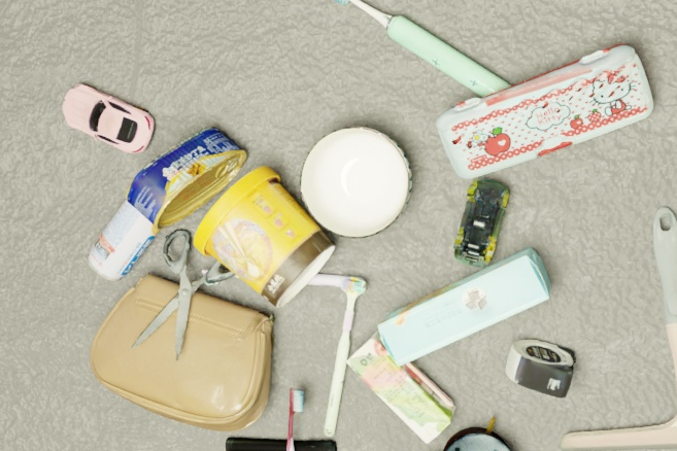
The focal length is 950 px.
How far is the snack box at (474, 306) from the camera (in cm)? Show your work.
Edges: (384, 345), (546, 270)
Real span ≈ 18.5 cm
Span in pixels = √((546 − 384)² + (345 − 270)²) = 179 px
Distance = focal length × real span / span in pixels = 950 × 18.5 / 179 = 98.2 cm
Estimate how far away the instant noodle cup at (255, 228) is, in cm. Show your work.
Edges: (221, 195), (308, 282)
Real span ≈ 13.2 cm
Span in pixels = √((308 − 221)² + (282 − 195)²) = 123 px
Distance = focal length × real span / span in pixels = 950 × 13.2 / 123 = 102.0 cm
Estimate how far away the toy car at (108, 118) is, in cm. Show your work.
Edges: (64, 99), (152, 138)
Real span ≈ 11.3 cm
Span in pixels = √((152 − 64)² + (138 − 99)²) = 96 px
Distance = focal length × real span / span in pixels = 950 × 11.3 / 96 = 111.8 cm
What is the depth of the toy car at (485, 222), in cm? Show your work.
Edges: (493, 178), (470, 265)
Real span ≈ 9.3 cm
Span in pixels = √((493 − 470)² + (265 − 178)²) = 90 px
Distance = focal length × real span / span in pixels = 950 × 9.3 / 90 = 98.2 cm
